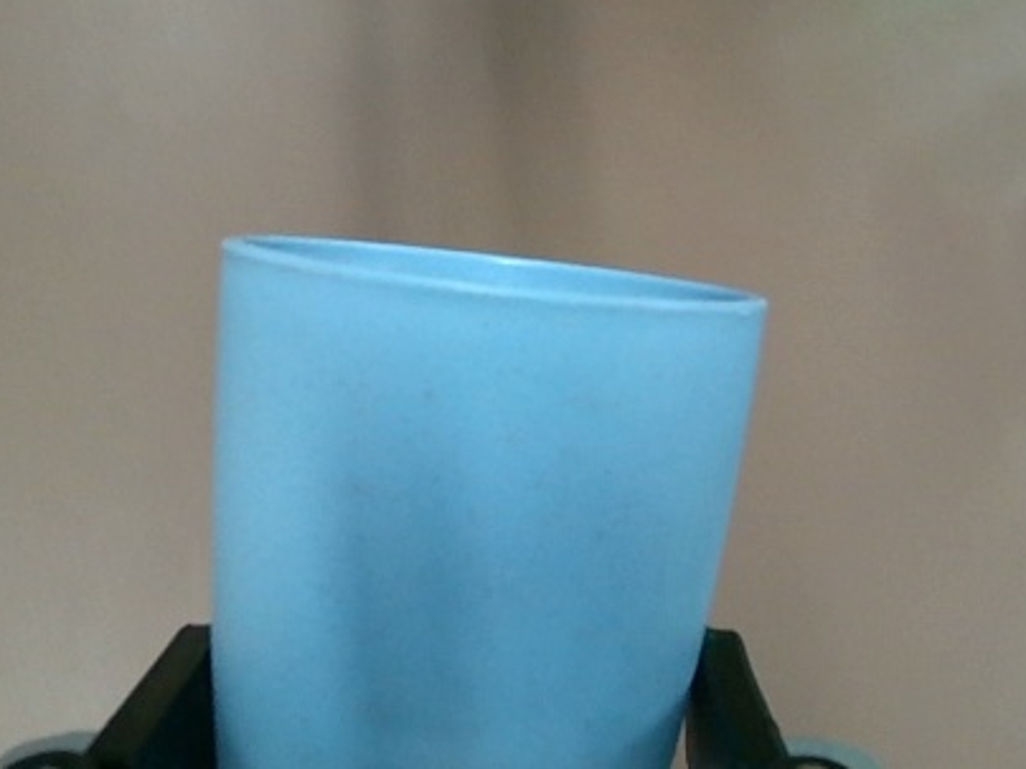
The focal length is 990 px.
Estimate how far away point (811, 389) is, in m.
0.609
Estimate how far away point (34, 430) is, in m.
0.494
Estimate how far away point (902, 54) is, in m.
0.750
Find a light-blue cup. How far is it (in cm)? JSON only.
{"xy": [476, 453], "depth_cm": 10.2}
